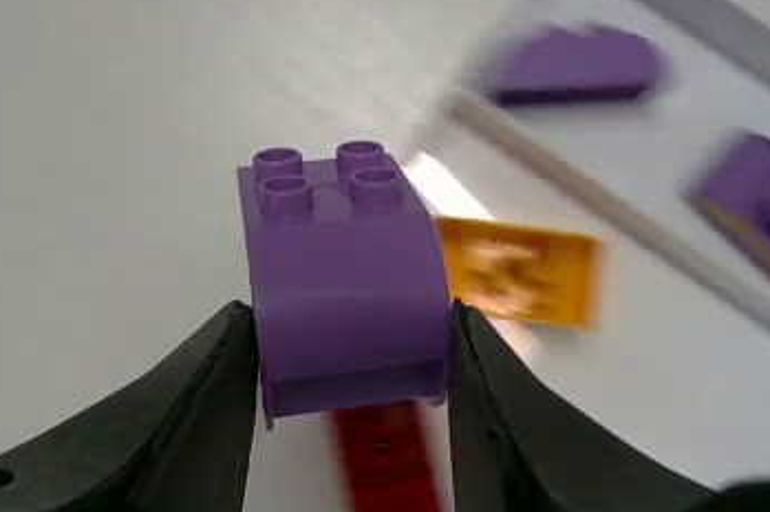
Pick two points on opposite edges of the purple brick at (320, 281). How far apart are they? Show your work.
Actual size ≈ 3.1 cm
Opposite edges: (252, 289), (441, 267)
Size in the image = √((441 - 252)² + (289 - 267)²) = 190 px
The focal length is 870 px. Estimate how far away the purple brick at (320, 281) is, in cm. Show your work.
Distance = focal length × actual size / size in the image = 870 × 3.1 / 190 = 14.2 cm
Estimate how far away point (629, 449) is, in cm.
8.5
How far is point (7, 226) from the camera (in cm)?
34.0
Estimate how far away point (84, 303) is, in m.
0.336
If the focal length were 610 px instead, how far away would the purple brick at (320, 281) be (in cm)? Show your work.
Distance = focal length × actual size / size in the image = 610 × 3.1 / 190 = 10.0 cm
